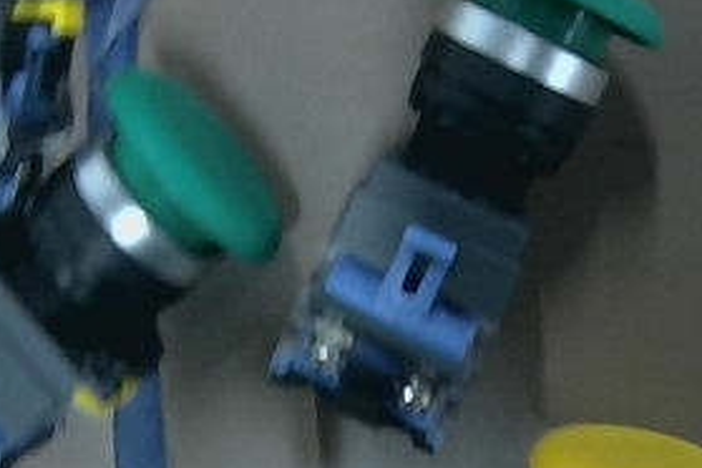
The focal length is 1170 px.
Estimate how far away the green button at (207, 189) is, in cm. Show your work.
Actual size ≈ 3.6 cm
Edge pixels: (106, 88), (271, 254)
Size in pixels = √((271 − 106)² + (254 − 88)²) = 234 px
Depth = focal length × actual size / size in pixels = 1170 × 3.6 / 234 = 18.0 cm
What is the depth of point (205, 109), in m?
0.195
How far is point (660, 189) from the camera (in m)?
0.201
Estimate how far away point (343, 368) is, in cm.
18.4
